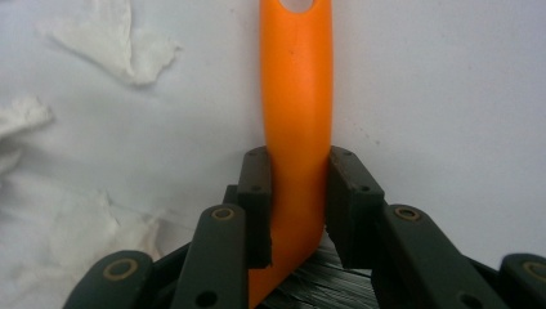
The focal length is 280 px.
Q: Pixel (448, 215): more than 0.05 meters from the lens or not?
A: yep
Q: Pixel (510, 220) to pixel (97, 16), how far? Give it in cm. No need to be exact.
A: about 18 centimeters
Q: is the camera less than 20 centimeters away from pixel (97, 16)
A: yep
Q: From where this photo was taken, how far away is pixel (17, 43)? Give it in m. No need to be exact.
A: about 0.11 meters
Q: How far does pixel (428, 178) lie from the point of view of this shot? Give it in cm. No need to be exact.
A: about 11 centimeters
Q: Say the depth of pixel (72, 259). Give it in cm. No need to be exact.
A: about 11 centimeters
